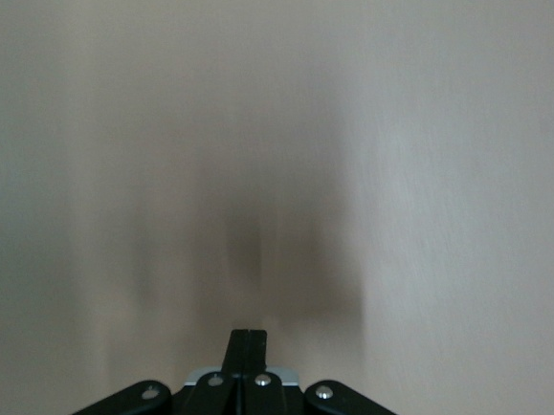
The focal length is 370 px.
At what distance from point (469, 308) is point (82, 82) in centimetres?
19.3

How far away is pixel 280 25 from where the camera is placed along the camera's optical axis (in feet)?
0.502

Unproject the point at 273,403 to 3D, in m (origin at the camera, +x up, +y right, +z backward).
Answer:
(-0.055, -0.001, -0.102)

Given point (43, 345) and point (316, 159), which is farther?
point (43, 345)

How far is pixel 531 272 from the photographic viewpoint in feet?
0.483

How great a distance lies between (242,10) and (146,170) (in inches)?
3.13

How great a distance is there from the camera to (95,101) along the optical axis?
165 millimetres

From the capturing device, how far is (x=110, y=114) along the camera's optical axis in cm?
16.4

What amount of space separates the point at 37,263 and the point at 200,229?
0.273 ft

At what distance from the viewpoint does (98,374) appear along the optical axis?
0.568 feet

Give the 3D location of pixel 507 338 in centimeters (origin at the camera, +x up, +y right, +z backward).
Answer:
(-5.3, 9.3, -15.0)

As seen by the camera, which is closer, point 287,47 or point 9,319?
point 287,47

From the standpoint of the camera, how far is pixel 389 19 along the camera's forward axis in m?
0.148

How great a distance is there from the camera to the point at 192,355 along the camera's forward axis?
0.548 ft

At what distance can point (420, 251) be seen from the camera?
0.152 m

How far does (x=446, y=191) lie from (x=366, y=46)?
0.067 m

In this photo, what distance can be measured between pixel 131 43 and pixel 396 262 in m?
0.148

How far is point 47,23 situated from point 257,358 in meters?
0.171

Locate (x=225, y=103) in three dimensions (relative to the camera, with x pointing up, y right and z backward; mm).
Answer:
(44, -22, -158)

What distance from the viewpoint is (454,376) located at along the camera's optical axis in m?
0.154

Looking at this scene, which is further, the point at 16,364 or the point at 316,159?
the point at 16,364
